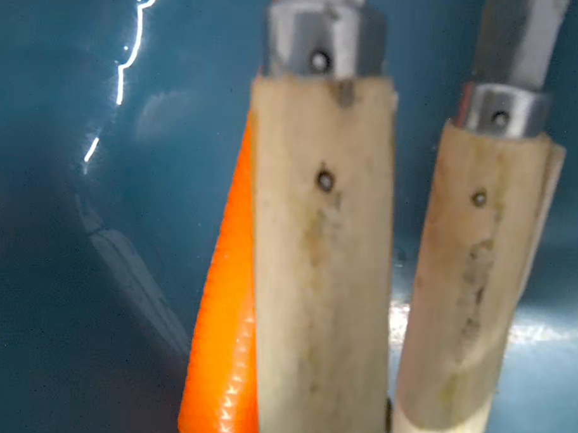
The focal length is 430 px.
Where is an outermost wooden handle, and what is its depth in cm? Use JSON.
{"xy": [495, 176], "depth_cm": 8.0}
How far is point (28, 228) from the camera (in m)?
0.151
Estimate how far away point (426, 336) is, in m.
0.096
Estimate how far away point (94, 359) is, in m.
0.149
